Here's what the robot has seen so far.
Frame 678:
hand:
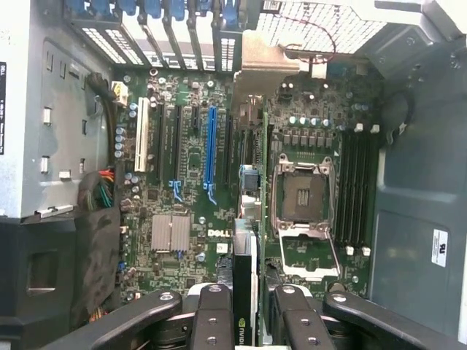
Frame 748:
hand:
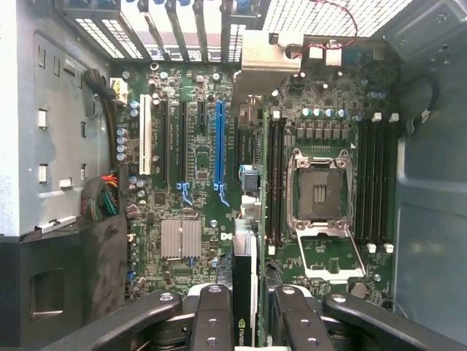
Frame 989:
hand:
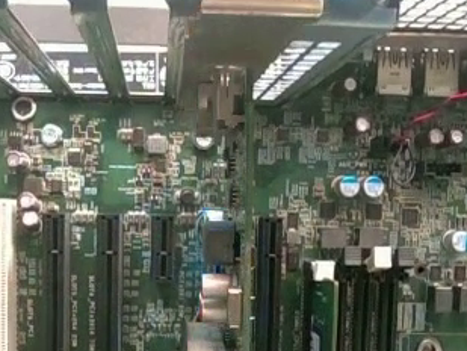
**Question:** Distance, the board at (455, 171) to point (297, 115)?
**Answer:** 6.3 cm

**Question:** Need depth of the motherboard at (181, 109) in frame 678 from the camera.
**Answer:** 34.0 cm

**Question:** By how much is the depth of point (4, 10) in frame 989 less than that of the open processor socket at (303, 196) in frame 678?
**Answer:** 22.9 cm

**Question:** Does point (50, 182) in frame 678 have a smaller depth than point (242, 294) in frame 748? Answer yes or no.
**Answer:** No

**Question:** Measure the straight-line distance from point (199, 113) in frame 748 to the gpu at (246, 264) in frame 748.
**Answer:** 22.3 cm

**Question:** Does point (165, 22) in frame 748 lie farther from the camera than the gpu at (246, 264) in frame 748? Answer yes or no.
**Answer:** Yes

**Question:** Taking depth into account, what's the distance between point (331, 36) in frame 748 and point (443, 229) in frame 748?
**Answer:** 21.7 cm

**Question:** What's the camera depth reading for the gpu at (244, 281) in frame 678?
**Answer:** 12.4 cm

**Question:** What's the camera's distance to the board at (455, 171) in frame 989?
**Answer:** 23.3 cm

